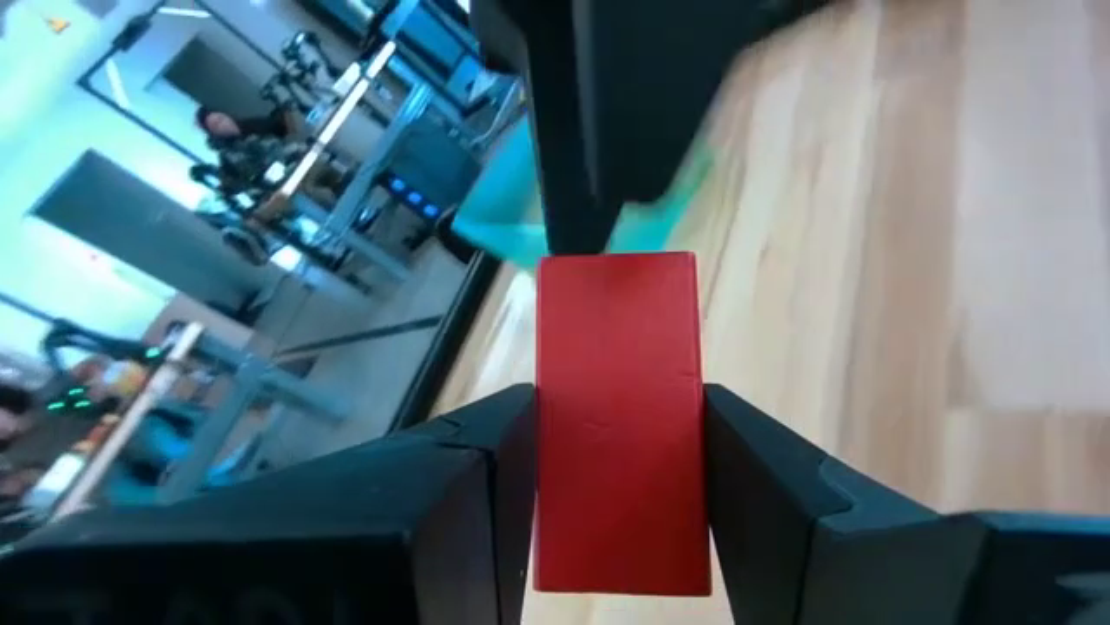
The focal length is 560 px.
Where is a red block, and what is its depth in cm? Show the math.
Location: (621, 528)
Edge pixels: (622, 256), (622, 592)
Apparent size = 592 - 256 = 336 px
True size ≈ 5.9 cm
Depth = focal length * true size / apparent size = 560 * 5.9 / 336 = 9.8 cm
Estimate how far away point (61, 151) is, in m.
3.197
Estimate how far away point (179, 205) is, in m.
3.629
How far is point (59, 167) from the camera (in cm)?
320.0
